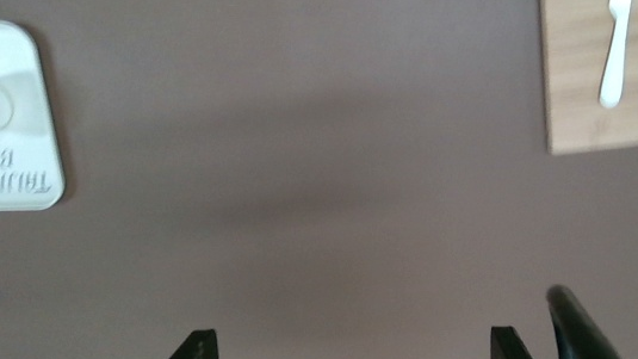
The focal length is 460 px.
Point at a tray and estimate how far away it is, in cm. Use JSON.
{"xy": [26, 117], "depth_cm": 54.7}
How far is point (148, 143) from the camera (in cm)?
55.4
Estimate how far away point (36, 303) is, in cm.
60.7
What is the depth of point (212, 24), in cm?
52.0
